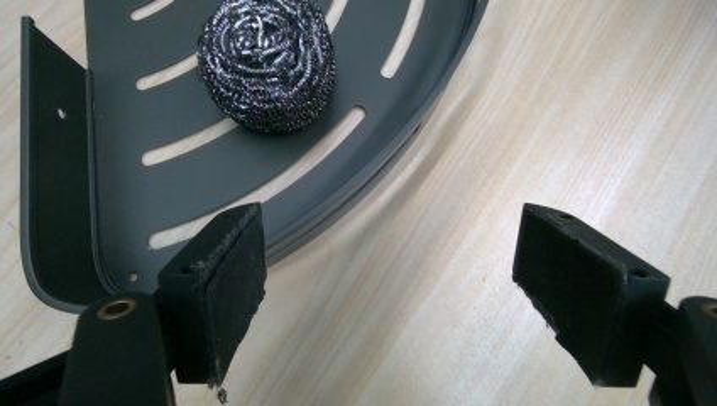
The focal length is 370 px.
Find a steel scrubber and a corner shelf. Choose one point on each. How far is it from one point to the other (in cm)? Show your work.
Steel scrubber: at (266, 65), depth ≈ 14.4 cm
Corner shelf: at (76, 220), depth ≈ 15.5 cm
Offset across the image ≈ 10.4 cm
Depth offset = 15.5 − 14.4 = 1.1 cm
Distance = √(offset across the image² + depth offset²) = √(10.4² + 1.1²) = 10.5 cm
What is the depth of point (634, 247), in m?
0.17
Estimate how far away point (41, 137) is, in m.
0.14
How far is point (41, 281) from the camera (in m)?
0.12
